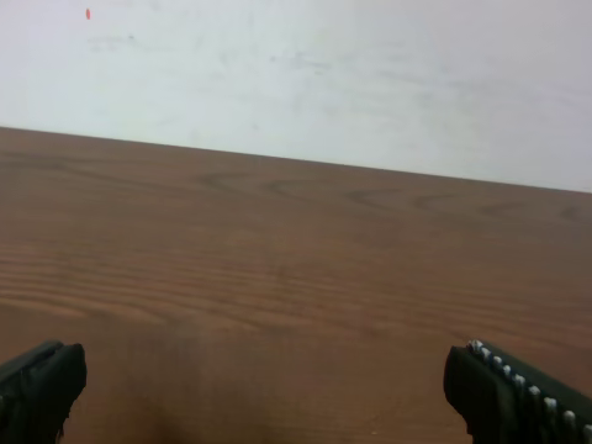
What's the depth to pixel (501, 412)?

around 0.082m

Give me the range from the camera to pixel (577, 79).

around 0.575m

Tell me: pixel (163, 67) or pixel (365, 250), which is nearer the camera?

pixel (365, 250)

